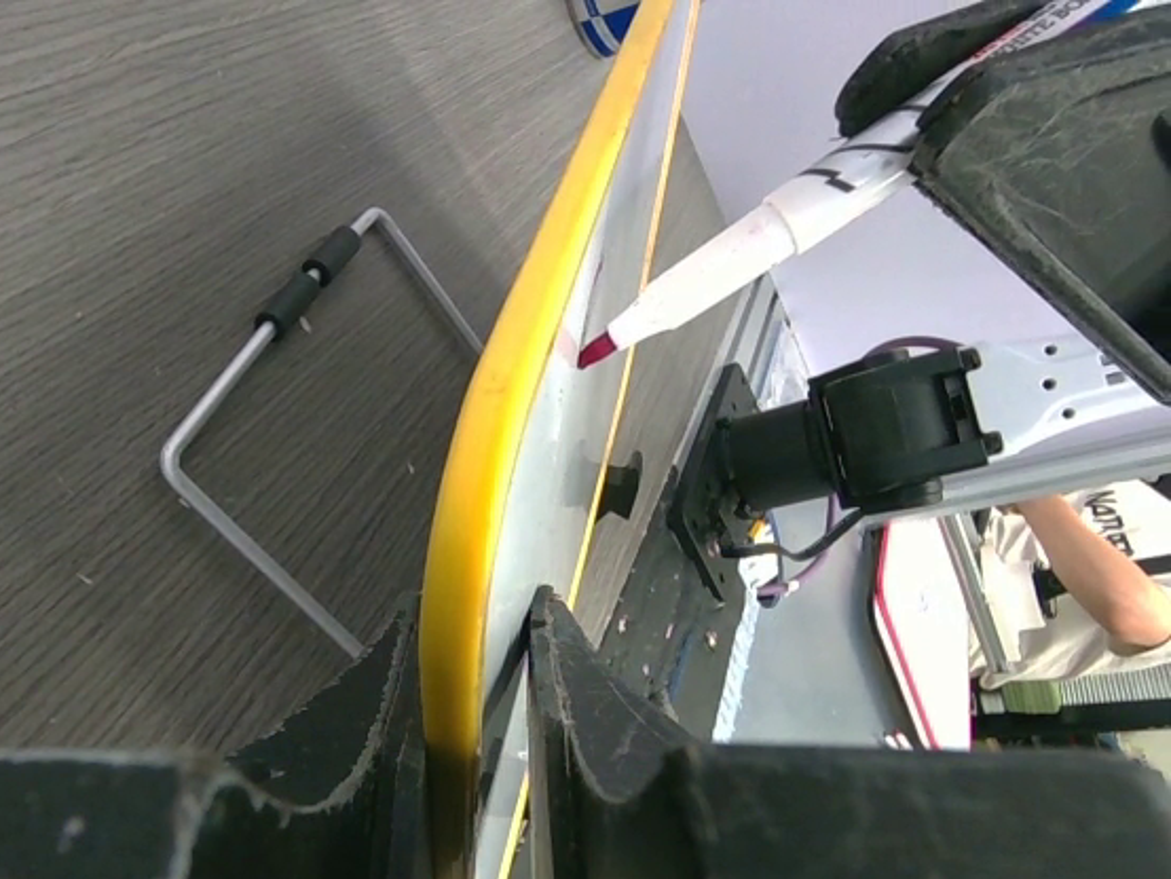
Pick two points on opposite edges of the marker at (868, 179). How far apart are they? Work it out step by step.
Real size ≈ 1.0 cm
Endpoints: (844, 142), (883, 200)
Apparent size = √((883 − 844)² + (200 − 142)²) = 70 px
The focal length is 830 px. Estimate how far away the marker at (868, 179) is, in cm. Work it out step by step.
Distance = focal length × real size / apparent size = 830 × 1.0 / 70 = 11.9 cm
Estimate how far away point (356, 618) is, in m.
0.258
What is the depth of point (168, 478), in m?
0.215
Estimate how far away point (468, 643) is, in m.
0.099
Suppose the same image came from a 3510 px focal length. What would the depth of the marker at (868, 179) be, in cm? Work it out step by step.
Distance = focal length × real size / apparent size = 3510 × 1.0 / 70 = 50.1 cm
